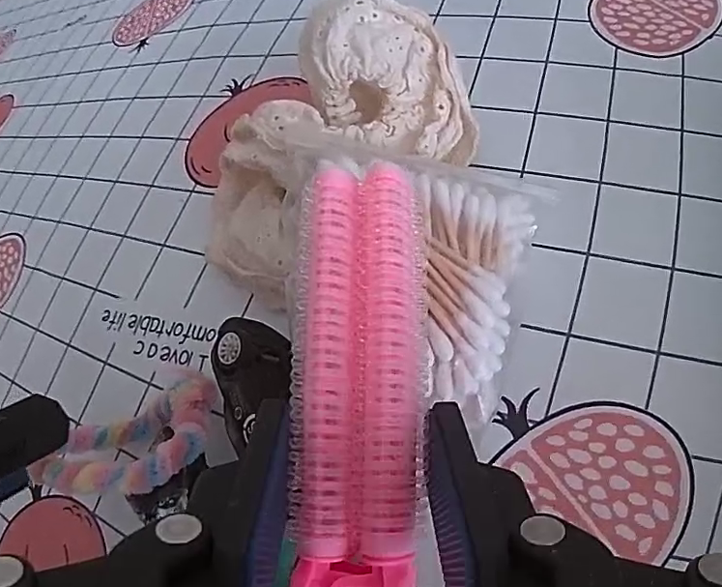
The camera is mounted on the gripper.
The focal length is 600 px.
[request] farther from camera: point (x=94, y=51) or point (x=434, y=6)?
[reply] point (x=94, y=51)
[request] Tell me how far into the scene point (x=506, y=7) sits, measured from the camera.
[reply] 249 mm
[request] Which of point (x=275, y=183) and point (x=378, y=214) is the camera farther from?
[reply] point (x=275, y=183)
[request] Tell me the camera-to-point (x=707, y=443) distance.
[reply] 147 mm
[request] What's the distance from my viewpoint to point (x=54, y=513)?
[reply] 212 mm
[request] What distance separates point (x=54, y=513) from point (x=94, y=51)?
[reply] 319 mm
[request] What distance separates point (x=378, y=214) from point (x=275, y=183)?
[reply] 99 mm
